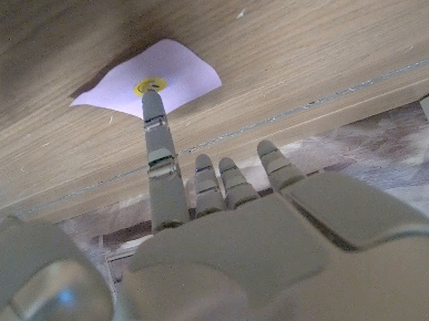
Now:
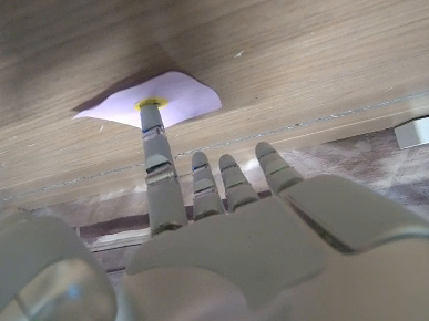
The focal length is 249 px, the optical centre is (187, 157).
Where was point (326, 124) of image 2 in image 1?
[344, 100]
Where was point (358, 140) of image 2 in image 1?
[381, 117]
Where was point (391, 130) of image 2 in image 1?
[417, 103]
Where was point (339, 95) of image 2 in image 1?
[354, 61]
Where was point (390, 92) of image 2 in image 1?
[411, 53]
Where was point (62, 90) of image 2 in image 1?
[67, 73]
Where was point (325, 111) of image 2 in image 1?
[341, 83]
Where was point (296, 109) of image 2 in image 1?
[309, 82]
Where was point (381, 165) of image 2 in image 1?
[410, 141]
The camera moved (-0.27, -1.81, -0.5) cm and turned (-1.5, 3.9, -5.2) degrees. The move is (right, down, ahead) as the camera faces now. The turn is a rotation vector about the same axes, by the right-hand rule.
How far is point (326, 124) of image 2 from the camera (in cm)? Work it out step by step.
Same point in image 1: (344, 100)
Lens distortion: small, but non-square pixels can throw off triangulation
Depth ≈ 36.2 cm
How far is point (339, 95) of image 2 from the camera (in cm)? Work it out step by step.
Same point in image 1: (354, 61)
Lens distortion: small, but non-square pixels can throw off triangulation
Depth ≈ 24.1 cm
